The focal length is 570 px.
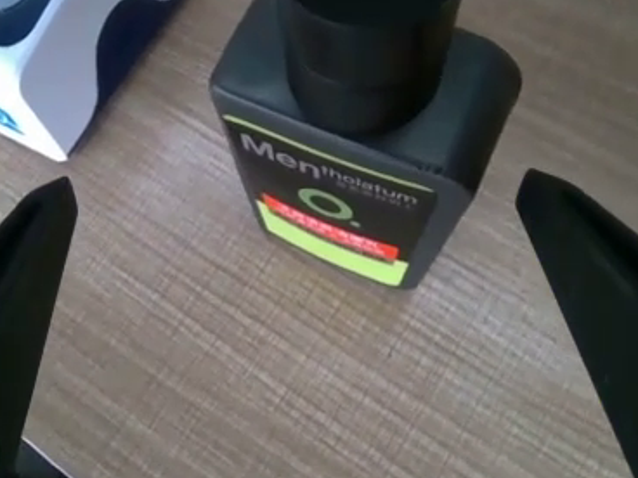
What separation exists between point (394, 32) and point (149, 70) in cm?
18.2

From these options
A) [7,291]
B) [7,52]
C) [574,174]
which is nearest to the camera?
[7,291]

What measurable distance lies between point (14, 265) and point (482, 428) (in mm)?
170

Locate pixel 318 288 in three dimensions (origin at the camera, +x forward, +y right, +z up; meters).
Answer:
(0.219, -0.001, -0.019)

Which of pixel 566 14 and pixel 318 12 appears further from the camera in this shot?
pixel 566 14

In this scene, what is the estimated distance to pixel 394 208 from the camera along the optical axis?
14.3 centimetres

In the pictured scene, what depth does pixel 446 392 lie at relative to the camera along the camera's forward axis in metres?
0.209

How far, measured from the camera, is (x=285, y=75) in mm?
123

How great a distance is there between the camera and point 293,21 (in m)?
0.097

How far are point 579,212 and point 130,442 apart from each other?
167mm

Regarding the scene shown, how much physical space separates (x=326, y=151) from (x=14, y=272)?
71mm

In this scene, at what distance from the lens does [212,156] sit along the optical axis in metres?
0.234

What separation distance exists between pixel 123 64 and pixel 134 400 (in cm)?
14.2

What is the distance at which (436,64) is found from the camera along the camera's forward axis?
0.109 m

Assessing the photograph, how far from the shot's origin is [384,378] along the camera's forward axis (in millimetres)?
210

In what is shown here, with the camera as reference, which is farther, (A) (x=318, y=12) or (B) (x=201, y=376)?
(B) (x=201, y=376)

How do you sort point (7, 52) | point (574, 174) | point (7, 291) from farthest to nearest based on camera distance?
point (574, 174), point (7, 52), point (7, 291)

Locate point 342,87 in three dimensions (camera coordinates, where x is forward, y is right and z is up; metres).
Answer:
(0.106, 0.004, 0.028)

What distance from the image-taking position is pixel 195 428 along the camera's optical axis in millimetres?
203

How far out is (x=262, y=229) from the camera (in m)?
0.221

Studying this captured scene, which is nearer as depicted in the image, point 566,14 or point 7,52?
point 7,52

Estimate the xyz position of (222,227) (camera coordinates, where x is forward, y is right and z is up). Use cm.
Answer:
(22.6, -3.9, 0.5)

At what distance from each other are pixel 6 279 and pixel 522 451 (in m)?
0.180
